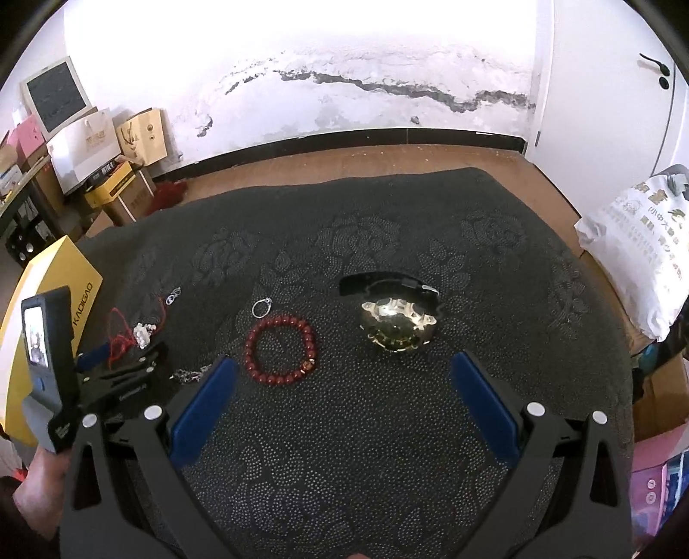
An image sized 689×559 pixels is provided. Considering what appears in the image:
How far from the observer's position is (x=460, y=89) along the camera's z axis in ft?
3.53

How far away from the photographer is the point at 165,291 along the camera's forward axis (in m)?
0.27

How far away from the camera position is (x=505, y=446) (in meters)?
0.06

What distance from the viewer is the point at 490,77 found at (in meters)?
0.97

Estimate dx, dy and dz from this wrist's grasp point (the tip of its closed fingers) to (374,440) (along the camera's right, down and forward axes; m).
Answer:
(0.019, 0.076, 0.036)

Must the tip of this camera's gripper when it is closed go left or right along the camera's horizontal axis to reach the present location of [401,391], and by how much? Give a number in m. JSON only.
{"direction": "right", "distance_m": 0.041}

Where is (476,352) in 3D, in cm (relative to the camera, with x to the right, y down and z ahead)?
(10.8, 5.8, 19.6)

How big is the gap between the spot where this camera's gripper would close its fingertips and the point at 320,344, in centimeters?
9.1

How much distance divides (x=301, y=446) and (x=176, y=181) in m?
1.88

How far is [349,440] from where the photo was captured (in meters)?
0.17

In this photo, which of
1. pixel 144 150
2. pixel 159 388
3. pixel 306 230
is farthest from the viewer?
pixel 144 150

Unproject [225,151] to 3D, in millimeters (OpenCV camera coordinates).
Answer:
(-737, -802, 1356)

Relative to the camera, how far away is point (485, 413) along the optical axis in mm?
77

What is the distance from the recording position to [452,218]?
29.7cm

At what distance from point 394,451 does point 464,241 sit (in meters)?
0.22

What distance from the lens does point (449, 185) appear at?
0.34m

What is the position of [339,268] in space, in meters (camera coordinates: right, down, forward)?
(-0.006, -0.013, 0.263)

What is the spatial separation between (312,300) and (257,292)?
5.9 cm

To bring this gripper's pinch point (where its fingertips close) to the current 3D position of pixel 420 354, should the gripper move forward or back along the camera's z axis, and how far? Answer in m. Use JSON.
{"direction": "forward", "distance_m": 0.072}

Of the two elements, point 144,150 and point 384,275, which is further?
point 144,150

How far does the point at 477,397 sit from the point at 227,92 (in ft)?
5.30

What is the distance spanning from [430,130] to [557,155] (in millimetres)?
767

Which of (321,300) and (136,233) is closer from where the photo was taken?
(321,300)

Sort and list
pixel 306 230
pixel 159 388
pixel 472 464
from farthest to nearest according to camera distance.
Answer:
pixel 306 230
pixel 159 388
pixel 472 464

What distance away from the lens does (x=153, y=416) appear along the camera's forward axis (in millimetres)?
60

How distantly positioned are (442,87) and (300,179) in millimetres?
946

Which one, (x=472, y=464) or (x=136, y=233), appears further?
(x=136, y=233)
